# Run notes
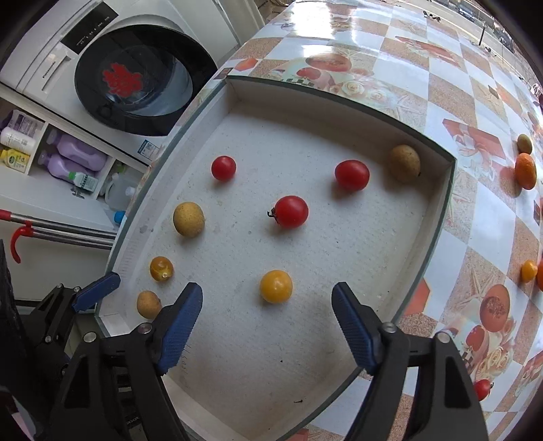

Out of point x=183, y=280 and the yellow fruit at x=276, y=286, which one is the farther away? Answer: point x=183, y=280
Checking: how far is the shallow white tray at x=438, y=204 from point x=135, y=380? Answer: ~17.9 centimetres
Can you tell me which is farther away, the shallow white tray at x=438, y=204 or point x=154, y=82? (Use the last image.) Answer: point x=154, y=82
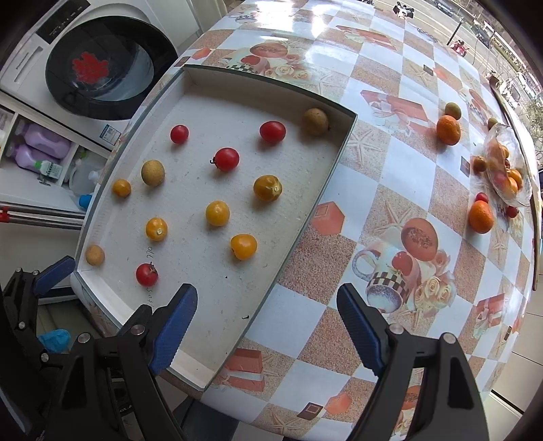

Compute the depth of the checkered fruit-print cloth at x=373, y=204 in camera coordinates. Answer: ~17.8 centimetres
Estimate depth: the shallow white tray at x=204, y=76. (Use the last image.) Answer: ~18.9 centimetres
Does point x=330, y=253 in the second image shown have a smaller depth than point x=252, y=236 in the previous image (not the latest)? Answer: no
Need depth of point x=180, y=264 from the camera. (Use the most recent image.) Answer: ~18.7 centimetres
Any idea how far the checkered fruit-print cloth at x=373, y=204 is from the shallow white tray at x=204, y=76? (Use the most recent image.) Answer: ~23.6 centimetres
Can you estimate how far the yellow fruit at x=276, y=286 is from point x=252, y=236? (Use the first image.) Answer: ~4.5 centimetres
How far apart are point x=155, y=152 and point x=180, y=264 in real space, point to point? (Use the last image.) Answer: ~13.2 centimetres
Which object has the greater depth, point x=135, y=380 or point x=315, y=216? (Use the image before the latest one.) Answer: point x=315, y=216
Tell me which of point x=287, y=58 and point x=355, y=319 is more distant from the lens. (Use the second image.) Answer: point x=287, y=58
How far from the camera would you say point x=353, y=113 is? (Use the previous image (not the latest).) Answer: ~12.5 centimetres
